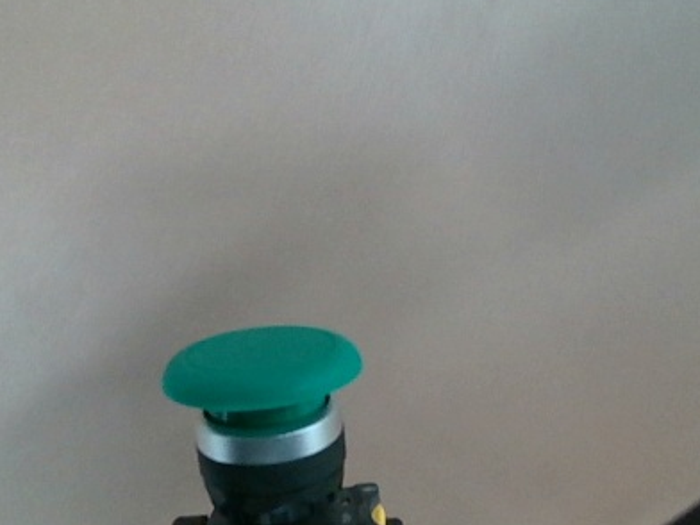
Prompt: Looking at this photo, what's the depth of pixel (599, 438)? Give it in inches.
Response: 14.4 inches.

Prompt: Which one is farther, camera-wise: pixel (136, 279) or pixel (270, 484)?
Response: Pixel (136, 279).

Prompt: Is distance camera to pixel (320, 202) smaller than 20 inches?
Response: Yes.

Prompt: Distance, pixel (136, 279) to pixel (599, 438)? Give it in inches.
Response: 10.0 inches.

